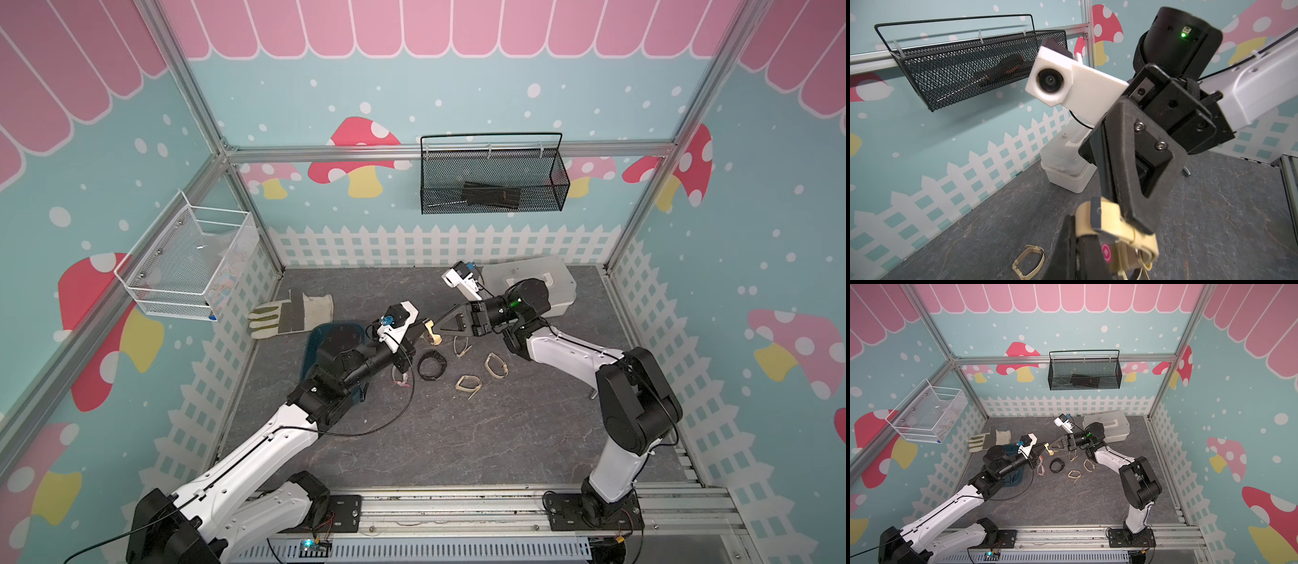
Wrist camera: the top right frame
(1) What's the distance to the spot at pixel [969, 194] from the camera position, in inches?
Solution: The camera is 20.5 in from the spot at pixel [969, 194].
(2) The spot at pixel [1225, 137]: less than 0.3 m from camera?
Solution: Yes
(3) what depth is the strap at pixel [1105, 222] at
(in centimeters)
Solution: I'd say 7.3 cm.
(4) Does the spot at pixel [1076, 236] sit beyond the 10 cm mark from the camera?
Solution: No
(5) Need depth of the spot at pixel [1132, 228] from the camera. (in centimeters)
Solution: 7.6 cm or so.
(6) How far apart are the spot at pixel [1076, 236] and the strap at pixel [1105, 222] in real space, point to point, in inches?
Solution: Close to 0.6 in.
